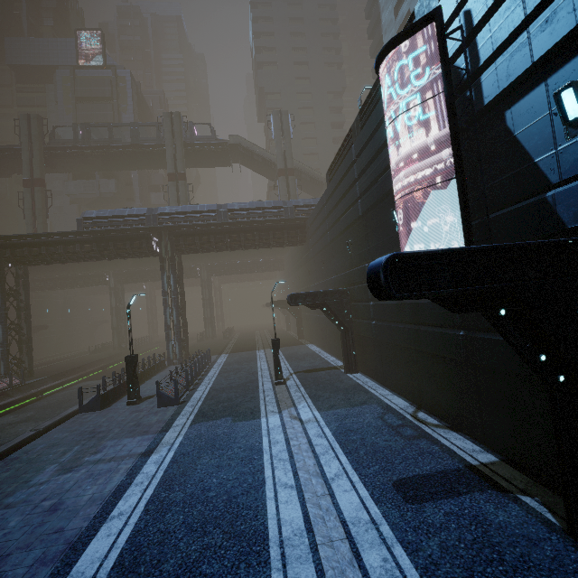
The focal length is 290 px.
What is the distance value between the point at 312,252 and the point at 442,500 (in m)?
21.3

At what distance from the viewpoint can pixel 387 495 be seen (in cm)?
626

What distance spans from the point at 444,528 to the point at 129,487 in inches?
291

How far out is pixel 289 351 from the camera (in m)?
26.6

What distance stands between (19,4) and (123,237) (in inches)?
3105

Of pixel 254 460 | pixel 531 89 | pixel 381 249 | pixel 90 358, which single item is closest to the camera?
pixel 531 89

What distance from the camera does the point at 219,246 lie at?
26.6 m

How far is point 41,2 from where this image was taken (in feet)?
210

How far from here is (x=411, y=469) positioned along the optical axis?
7105 mm

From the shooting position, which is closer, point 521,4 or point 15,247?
point 521,4

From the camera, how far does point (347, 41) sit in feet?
259

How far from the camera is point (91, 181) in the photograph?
45375 millimetres

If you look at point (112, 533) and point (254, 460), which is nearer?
point (112, 533)

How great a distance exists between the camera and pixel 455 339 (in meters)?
8.21

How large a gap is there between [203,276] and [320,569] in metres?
46.4

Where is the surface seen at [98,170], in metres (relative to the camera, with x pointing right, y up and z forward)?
(-27.30, 17.05, 41.50)

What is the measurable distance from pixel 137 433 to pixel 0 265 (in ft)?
77.8

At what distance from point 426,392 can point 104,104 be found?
63854 mm

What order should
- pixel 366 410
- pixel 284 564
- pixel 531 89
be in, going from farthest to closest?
1. pixel 366 410
2. pixel 531 89
3. pixel 284 564

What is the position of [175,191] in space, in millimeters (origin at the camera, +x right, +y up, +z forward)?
(-14205, 12280, 36219)

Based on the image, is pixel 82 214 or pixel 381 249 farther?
pixel 82 214

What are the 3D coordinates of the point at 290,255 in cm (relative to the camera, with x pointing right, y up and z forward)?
(19, 469, 4000)

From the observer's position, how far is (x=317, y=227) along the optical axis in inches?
906
